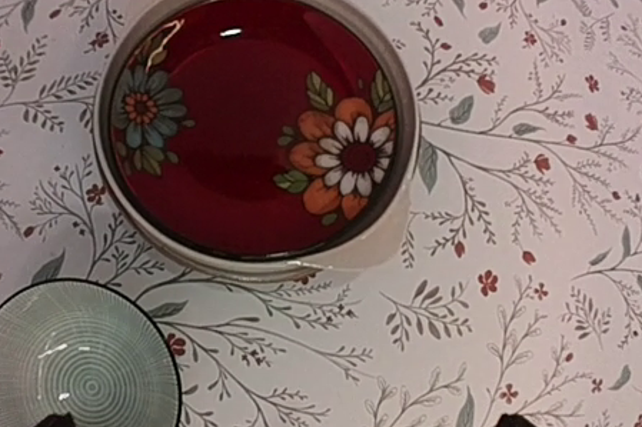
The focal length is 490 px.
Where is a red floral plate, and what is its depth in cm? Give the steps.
Pixel: (250, 116)
Edge pixels: (95, 126), (411, 120)
Size in pixels = √((411 − 95)² + (126 − 120)²) = 316 px
True size ≈ 17.8 cm
Distance = focal length × true size / size in pixels = 490 × 17.8 / 316 = 27.6 cm
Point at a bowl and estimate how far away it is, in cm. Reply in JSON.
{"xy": [66, 347], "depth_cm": 25.3}
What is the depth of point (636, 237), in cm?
32.9
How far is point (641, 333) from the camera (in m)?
0.31
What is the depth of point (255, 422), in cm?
27.1
